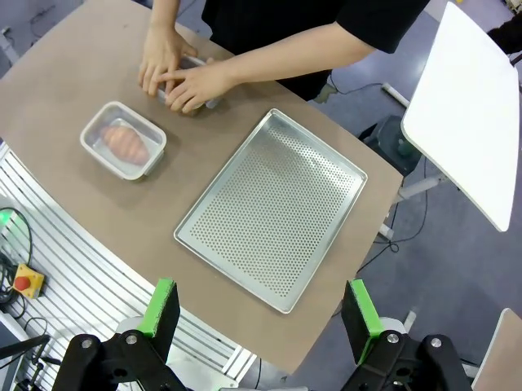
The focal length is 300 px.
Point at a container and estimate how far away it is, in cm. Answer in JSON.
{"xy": [115, 114], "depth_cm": 63.0}
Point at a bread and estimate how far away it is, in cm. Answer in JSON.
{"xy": [122, 140], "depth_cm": 61.0}
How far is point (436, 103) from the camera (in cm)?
87.5
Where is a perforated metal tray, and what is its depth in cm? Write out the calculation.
Pixel: (265, 223)
Endpoints: (221, 170), (329, 246)
Apparent size = √((329 − 221)² + (246 − 170)²) = 132 px
Physical size ≈ 30.7 cm
Depth = focal length × physical size / apparent size = 300 × 30.7 / 132 = 69.8 cm
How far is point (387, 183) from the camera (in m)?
0.752
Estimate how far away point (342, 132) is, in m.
0.762
